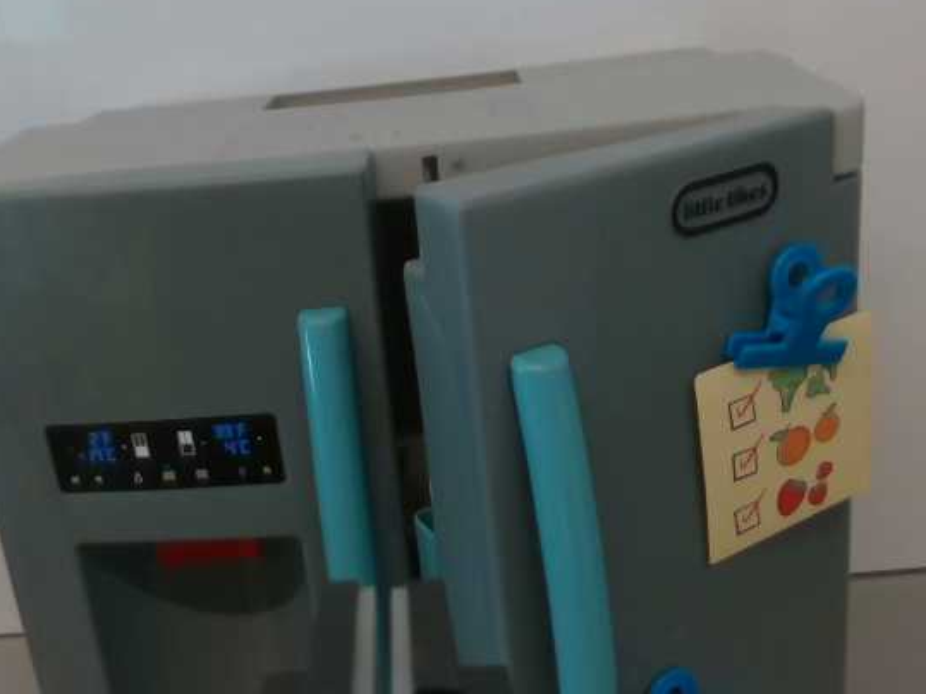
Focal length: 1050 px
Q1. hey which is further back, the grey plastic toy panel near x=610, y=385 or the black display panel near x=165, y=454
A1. black display panel

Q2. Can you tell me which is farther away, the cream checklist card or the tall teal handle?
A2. cream checklist card

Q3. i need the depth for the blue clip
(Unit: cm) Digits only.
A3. 38.1

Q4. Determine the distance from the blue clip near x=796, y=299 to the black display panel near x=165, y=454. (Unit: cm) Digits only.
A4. 24.7

